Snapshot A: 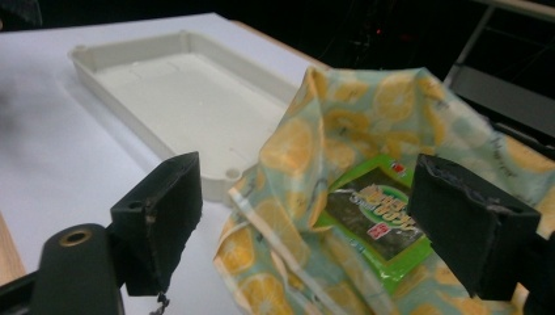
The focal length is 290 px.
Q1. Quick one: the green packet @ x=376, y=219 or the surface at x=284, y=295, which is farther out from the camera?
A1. green packet @ x=376, y=219

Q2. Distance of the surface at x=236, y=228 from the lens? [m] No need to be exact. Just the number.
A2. 0.24

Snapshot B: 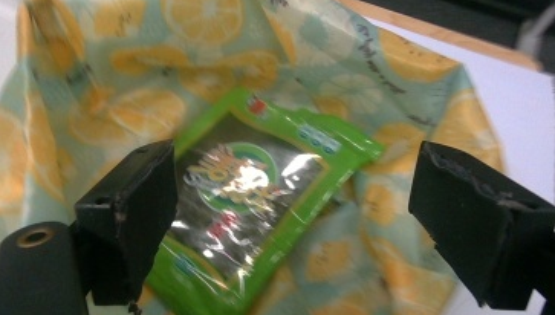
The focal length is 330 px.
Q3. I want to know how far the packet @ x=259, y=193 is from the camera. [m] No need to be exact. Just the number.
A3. 0.20

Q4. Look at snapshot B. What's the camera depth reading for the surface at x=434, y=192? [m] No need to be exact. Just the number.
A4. 0.09

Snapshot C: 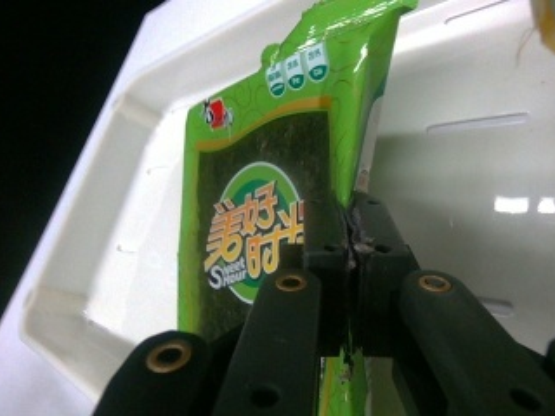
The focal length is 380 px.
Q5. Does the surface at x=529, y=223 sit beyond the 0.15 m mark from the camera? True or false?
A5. False

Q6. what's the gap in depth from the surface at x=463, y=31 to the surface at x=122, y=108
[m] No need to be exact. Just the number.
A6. 0.16

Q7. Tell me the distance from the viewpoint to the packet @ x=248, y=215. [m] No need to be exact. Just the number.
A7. 0.13

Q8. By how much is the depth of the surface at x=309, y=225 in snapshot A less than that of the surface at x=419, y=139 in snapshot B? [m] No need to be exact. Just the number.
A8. 0.04

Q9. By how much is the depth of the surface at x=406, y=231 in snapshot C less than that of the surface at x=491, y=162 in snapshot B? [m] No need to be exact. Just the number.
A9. 0.03

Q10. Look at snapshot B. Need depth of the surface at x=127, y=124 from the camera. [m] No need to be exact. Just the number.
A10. 0.20

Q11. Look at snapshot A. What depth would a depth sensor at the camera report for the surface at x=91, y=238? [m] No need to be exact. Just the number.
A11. 0.06

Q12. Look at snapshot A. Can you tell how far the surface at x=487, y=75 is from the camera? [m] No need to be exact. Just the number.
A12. 1.43

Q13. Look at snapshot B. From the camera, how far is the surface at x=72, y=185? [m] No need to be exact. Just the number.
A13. 0.17

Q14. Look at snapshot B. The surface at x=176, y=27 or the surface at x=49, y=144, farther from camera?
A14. surface at x=176, y=27

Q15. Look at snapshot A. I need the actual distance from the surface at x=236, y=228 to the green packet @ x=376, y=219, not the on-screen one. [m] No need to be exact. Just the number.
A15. 0.12

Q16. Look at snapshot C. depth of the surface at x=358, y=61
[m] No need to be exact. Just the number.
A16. 0.10

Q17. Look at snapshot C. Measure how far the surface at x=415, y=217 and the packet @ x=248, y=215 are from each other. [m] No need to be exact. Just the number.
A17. 0.06

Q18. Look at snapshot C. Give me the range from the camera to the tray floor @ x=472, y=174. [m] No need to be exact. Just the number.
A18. 0.13

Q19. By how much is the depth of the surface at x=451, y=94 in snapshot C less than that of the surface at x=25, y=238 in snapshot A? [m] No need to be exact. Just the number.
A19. 0.08

